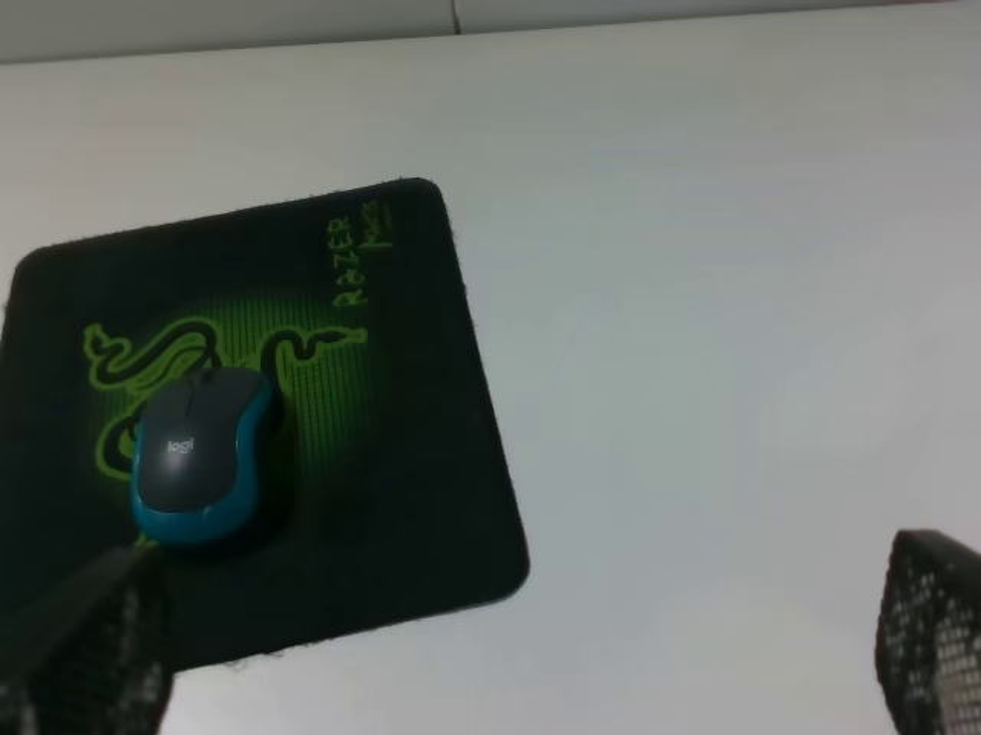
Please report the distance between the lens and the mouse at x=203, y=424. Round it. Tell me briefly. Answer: In this image, the depth of the mouse at x=203, y=424 is roughly 40 cm.
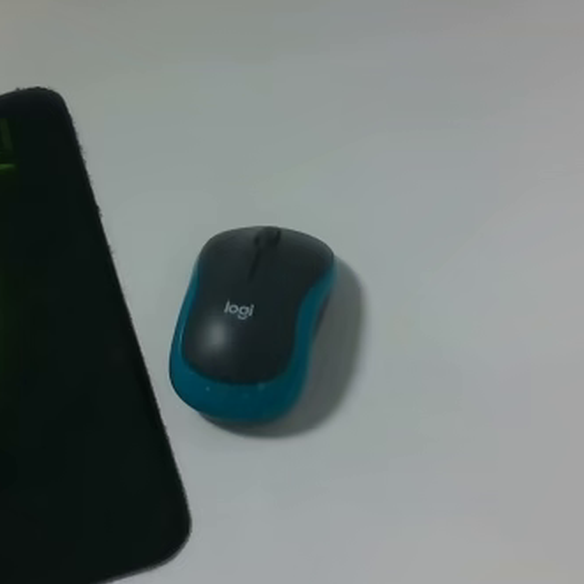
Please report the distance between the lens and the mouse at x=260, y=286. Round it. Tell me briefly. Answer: In this image, the depth of the mouse at x=260, y=286 is roughly 41 cm.
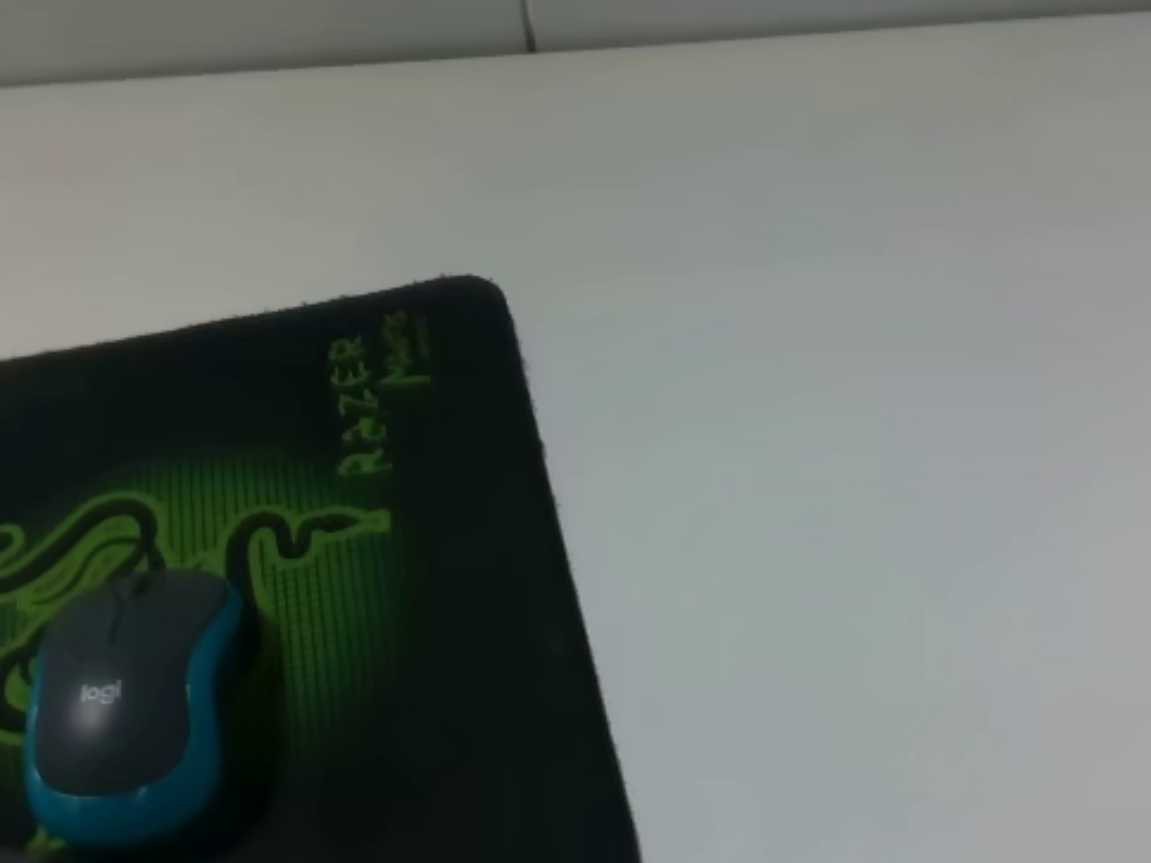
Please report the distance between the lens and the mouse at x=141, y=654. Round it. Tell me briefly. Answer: In this image, the depth of the mouse at x=141, y=654 is roughly 40 cm.
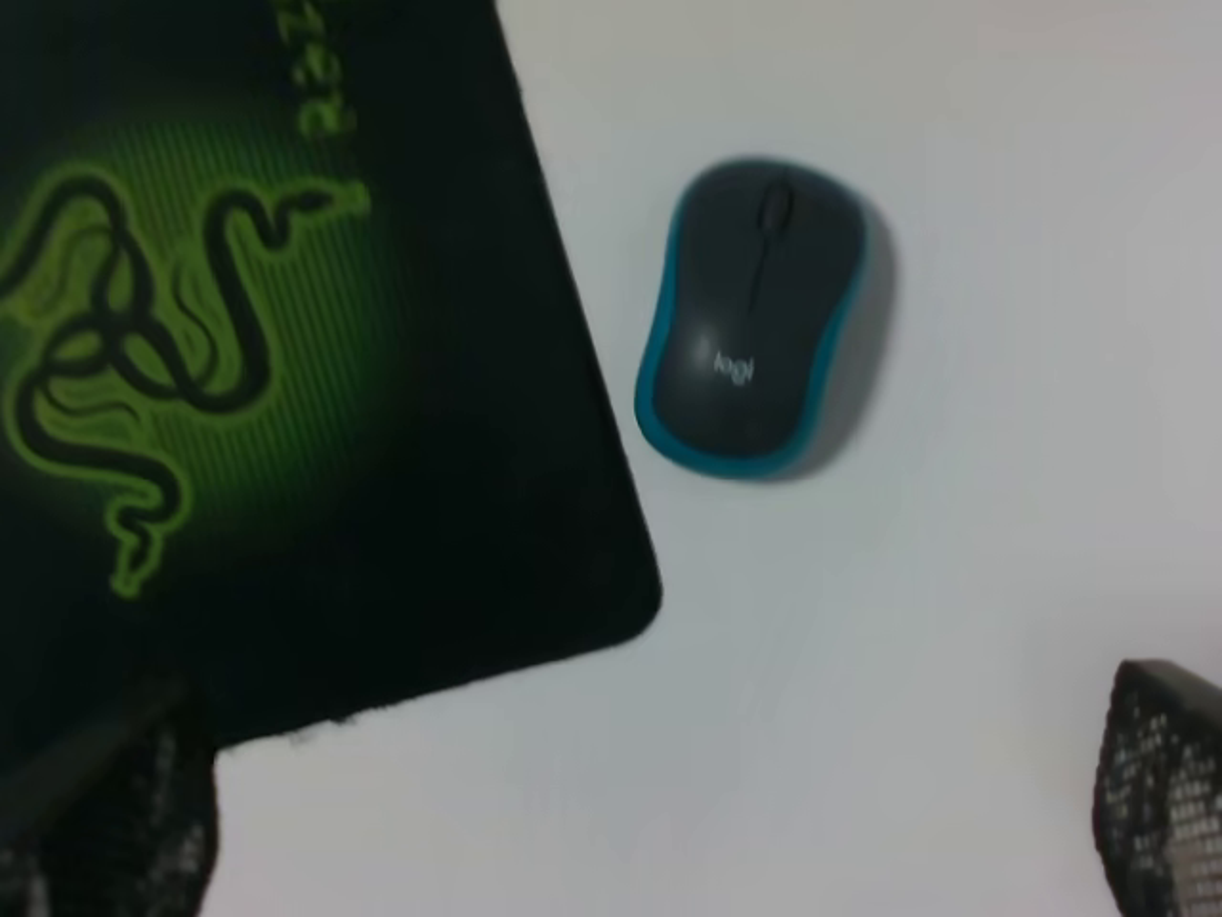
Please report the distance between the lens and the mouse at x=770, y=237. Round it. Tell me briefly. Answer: In this image, the depth of the mouse at x=770, y=237 is roughly 32 cm.
